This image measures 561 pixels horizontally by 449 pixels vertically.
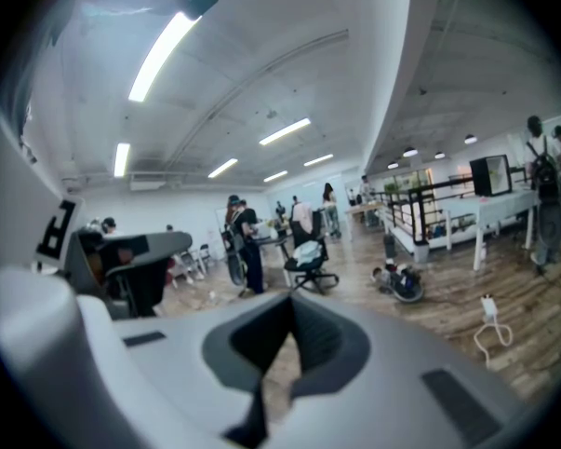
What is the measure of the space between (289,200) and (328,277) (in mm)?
4416

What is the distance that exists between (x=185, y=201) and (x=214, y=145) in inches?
82.49

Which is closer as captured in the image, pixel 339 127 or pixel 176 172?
pixel 176 172

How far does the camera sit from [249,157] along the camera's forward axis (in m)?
5.28

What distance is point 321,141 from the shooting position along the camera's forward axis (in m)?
5.01

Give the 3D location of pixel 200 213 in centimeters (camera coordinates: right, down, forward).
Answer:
(-290.2, -38.5, 473.4)

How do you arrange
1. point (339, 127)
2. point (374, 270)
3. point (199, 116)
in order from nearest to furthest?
point (374, 270), point (199, 116), point (339, 127)

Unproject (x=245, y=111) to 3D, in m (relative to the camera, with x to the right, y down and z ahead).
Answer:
(-0.888, -2.709, 2.797)

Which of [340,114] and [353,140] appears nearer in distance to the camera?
[340,114]

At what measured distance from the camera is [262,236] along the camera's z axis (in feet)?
7.74

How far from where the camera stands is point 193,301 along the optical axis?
7.148ft

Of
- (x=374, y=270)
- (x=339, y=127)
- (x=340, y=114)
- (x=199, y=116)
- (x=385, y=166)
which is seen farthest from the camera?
(x=385, y=166)

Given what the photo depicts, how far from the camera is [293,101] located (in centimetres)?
275.4

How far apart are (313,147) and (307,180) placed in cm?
147.3

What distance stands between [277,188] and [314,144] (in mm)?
2466

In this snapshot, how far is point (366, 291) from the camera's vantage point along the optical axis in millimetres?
1364

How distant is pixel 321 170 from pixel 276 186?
6.795 feet

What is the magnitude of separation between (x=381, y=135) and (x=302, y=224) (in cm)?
246.3

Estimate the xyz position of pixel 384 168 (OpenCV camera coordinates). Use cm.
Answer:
(424.1, -233.3, 464.1)

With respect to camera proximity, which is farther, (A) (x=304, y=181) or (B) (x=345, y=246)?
(A) (x=304, y=181)

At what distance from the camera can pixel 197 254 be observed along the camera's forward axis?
3973 mm

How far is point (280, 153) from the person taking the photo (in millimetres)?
5476

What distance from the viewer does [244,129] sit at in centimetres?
350.6
